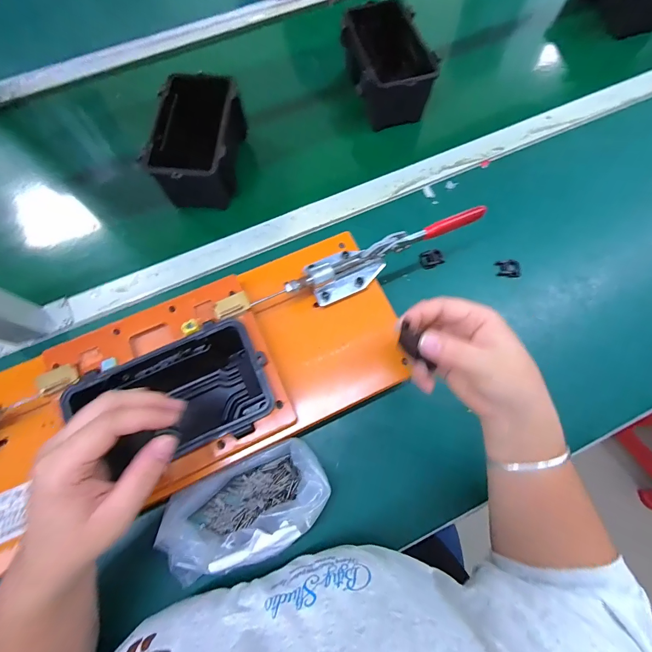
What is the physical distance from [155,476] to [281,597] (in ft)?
0.473

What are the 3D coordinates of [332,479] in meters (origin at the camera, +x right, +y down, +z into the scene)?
(0.007, 0.175, 0.389)

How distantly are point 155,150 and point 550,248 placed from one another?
557mm

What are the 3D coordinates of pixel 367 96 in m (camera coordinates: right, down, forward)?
(0.062, -0.338, 0.500)

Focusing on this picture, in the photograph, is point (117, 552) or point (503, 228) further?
point (503, 228)

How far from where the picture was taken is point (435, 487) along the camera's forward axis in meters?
0.387

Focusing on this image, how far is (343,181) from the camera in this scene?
657mm

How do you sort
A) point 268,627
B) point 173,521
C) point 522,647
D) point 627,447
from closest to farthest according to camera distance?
point 522,647, point 268,627, point 173,521, point 627,447

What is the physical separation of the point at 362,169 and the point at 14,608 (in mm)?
702

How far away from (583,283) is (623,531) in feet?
3.984

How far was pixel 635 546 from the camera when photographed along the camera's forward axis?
3.670 feet

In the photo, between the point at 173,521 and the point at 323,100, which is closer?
the point at 173,521

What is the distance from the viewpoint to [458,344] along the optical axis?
0.244 meters

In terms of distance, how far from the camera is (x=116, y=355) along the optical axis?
321 millimetres

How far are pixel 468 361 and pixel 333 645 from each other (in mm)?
214

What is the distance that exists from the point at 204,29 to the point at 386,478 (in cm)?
84.0

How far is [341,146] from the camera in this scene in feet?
2.018

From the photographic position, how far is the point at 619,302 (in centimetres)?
46.6

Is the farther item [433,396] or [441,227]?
[433,396]

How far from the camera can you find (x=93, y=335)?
327 millimetres

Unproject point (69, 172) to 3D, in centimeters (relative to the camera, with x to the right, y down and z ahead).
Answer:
(-53.2, -31.9, 70.6)

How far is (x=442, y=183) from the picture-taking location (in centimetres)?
50.8

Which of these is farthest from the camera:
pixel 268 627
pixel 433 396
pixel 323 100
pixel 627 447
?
pixel 627 447
